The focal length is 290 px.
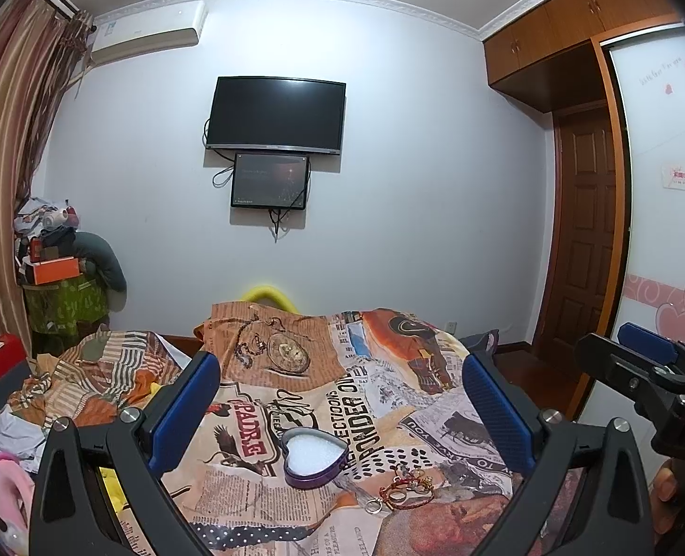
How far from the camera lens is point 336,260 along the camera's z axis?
1638 mm

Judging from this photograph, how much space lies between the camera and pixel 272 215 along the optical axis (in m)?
1.52

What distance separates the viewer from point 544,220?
1.90m

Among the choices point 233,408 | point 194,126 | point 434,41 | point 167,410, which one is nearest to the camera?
point 167,410

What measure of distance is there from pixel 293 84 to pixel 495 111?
1436mm

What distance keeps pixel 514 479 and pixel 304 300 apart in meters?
1.46

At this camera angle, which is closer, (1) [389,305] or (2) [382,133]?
(2) [382,133]

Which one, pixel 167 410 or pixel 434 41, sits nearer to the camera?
pixel 167 410

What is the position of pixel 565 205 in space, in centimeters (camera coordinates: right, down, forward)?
(170.7, -54.3, 166.7)

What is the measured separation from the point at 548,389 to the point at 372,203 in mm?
1729

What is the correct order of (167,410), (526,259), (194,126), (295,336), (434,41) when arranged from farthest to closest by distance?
(526,259), (434,41), (194,126), (295,336), (167,410)

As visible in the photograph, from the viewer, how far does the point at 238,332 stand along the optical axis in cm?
72.4

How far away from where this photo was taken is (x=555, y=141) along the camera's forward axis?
1.66 metres

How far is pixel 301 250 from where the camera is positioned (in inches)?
62.53

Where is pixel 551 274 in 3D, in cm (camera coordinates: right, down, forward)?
(164.9, -1.9, 184.3)

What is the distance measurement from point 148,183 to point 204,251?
0.55 meters

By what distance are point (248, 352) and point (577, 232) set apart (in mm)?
2203

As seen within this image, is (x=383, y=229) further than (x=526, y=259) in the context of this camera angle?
No

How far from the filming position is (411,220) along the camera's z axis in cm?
167.7

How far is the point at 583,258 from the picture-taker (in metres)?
1.52

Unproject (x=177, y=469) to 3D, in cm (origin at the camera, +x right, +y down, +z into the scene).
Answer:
(-24.0, 28.3, 30.2)

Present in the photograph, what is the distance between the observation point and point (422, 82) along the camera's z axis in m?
1.50

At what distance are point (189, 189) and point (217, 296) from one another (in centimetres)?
63.2
